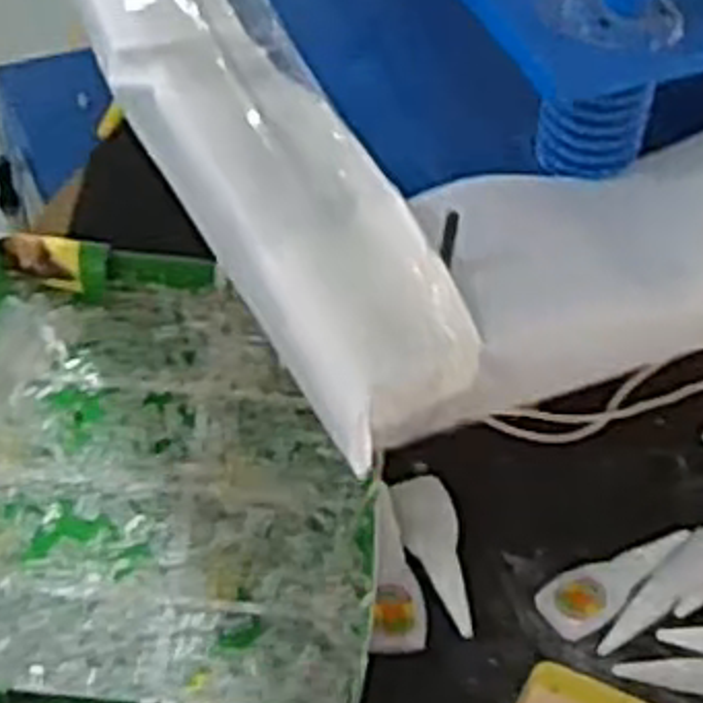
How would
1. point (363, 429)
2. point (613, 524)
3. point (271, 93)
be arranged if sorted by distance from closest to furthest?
1. point (363, 429)
2. point (271, 93)
3. point (613, 524)

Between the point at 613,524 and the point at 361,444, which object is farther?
the point at 613,524

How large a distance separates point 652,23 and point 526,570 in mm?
260

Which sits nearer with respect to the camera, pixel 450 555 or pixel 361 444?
pixel 361 444

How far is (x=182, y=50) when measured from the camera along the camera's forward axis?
60.5 cm

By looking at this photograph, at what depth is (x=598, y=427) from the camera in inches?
27.28

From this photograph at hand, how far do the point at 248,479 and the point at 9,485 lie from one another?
0.116 m

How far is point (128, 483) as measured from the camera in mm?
642

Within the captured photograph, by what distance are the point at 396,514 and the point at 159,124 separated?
21.8 cm

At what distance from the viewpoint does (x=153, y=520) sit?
630 mm

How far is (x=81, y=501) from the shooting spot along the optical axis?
2.083 ft

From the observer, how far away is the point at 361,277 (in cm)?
52.6

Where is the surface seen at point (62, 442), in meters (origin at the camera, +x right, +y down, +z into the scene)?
(-0.144, 0.045, 0.654)

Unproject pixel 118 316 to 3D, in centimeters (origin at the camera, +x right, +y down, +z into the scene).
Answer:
(-12.6, -1.9, 70.5)

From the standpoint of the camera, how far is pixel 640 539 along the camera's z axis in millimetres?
647

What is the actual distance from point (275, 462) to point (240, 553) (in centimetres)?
5.6

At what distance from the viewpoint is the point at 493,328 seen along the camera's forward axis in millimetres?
520

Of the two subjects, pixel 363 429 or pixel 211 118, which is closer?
pixel 363 429

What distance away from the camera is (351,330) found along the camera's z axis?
0.519m

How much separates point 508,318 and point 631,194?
94 millimetres

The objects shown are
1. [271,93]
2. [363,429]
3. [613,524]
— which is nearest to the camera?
[363,429]

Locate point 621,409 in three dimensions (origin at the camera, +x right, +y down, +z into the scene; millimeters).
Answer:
(144, 31, 704)

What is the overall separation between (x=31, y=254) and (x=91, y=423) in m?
0.104
